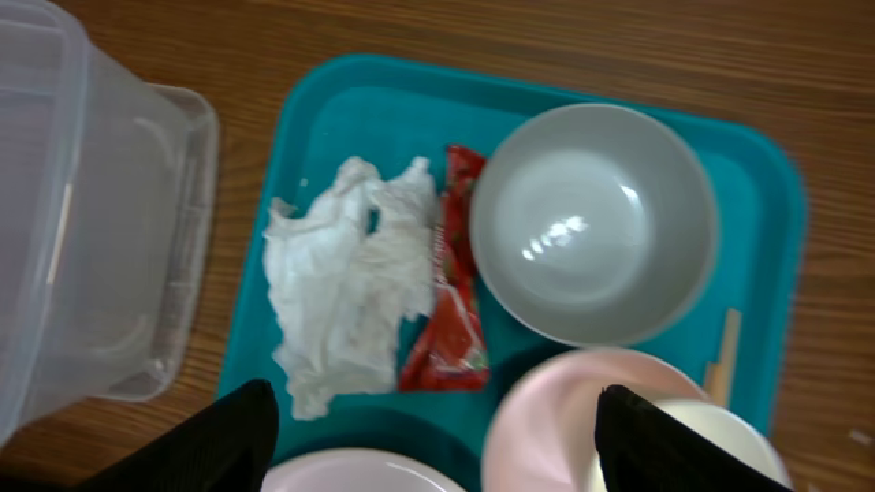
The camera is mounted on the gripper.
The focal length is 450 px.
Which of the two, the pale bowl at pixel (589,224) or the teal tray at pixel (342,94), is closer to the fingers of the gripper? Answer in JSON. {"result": "pale bowl"}
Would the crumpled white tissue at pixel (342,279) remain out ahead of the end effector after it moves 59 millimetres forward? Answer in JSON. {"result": true}
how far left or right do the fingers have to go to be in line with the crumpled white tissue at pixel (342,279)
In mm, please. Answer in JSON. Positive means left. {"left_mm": 50}
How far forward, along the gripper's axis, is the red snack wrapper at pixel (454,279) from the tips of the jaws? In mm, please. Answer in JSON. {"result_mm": 125}
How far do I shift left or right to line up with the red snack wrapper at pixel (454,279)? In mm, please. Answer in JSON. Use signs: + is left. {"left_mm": -9}
